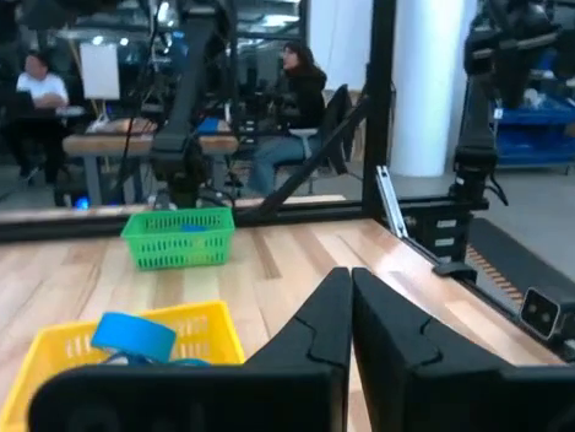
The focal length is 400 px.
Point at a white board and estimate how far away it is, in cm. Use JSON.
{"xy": [98, 55], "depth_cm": 191.5}
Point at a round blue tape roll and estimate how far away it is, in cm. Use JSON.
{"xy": [129, 334], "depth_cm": 29.4}
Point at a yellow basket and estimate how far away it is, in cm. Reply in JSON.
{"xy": [202, 323], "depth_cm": 37.2}
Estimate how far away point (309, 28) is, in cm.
480.5
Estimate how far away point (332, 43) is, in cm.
486.9
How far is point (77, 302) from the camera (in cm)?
47.6
